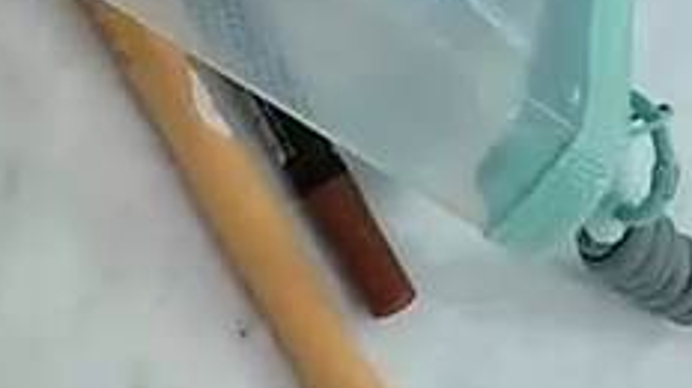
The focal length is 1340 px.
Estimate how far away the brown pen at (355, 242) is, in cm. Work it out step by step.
Physical size ≈ 4.1 cm
Edge pixels: (285, 115), (395, 313)
Size in pixels = √((395 − 285)² + (313 − 115)²) = 227 px
Distance from the camera = focal length × physical size / size in pixels = 1340 × 4.1 / 227 = 24.2 cm
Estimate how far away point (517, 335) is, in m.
0.259
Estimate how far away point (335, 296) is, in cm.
24.3
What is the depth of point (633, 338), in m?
0.271
